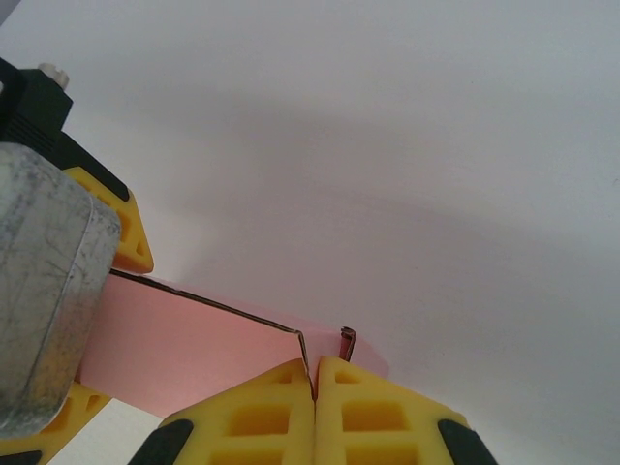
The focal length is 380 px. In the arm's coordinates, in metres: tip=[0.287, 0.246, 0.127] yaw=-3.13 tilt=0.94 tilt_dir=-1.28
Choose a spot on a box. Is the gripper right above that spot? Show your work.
Box: at (195, 334)
Spot straight below the gripper: (394, 390)
Gap right in the picture: about -0.043 m
Gap up in the picture: about 0.014 m
Picture right, in the arm's axes = (cos(yaw), sin(yaw)) = (cos(-3.13), sin(-3.13)) = (-1.000, -0.012)
Picture up, in the arm's axes = (-sin(yaw), cos(yaw)) = (0.012, -1.000)
Move = gap right * picture right + gap up * picture up = -0.043 * (-1.000, -0.012) + 0.014 * (0.012, -1.000) = (0.043, -0.013) m
New position = tip + move = (0.287, 0.246) + (0.043, -0.013) = (0.330, 0.233) m
Length of the move = sqrt(0.043^2 + (-0.013)^2) = 0.045 m
Lined up (within 0.02 m)? 0.045 >= 0.02, so no
